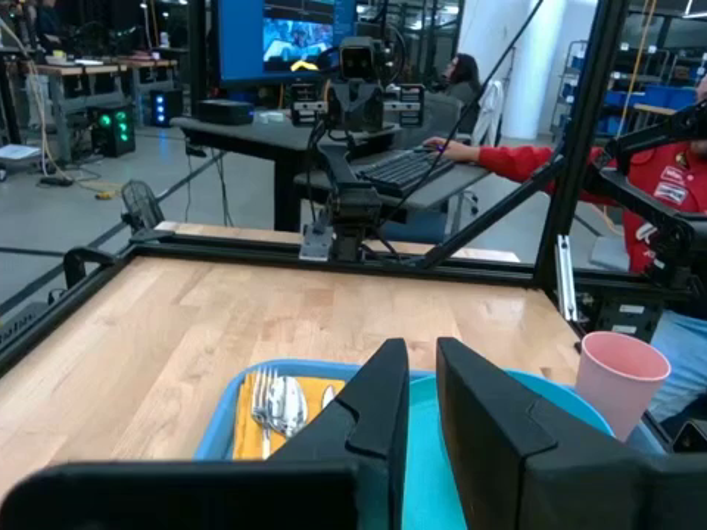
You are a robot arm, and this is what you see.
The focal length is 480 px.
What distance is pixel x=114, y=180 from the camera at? 367.5 centimetres
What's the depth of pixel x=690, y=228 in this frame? 73.8 centimetres
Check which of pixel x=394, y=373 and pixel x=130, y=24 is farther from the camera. pixel x=130, y=24
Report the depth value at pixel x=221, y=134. 122.1 centimetres
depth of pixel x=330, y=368 54.1 centimetres
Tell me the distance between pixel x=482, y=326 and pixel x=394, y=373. 64.0 centimetres
